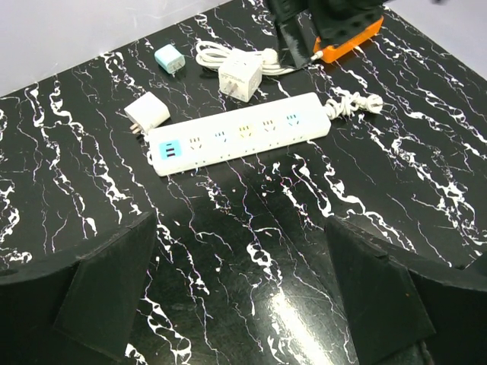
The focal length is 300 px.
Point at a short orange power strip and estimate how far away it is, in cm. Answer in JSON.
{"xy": [332, 55], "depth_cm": 58.2}
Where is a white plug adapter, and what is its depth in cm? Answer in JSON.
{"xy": [148, 112], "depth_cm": 50.8}
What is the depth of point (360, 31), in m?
0.325
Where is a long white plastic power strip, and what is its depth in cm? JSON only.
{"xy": [185, 146], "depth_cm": 48.0}
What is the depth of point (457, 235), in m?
0.446
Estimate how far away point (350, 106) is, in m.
0.526
